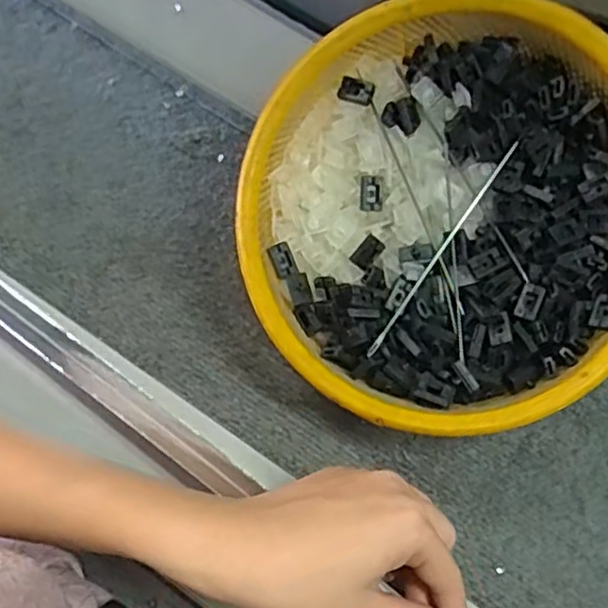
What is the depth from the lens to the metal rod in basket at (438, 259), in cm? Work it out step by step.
Edges: (517, 141), (367, 358)
True size across the line of sight ≈ 15.2 cm
Size in the image = sqrt((517 - 367)^2 + (358 - 141)^2) = 264 px
Focal length ≈ 670 px
Distance = focal length * true size / size in the image = 670 * 15.2 / 264 = 38.6 cm
